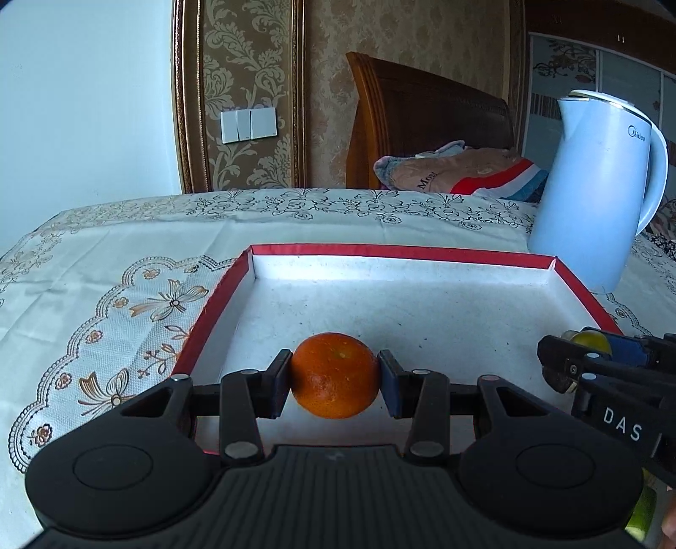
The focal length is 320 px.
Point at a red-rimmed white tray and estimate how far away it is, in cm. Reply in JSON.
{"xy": [465, 315], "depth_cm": 24.9}
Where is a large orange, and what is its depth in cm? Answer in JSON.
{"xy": [334, 370], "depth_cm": 12.7}
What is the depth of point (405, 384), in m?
0.106
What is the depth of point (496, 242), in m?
0.381
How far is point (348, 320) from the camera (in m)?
0.246
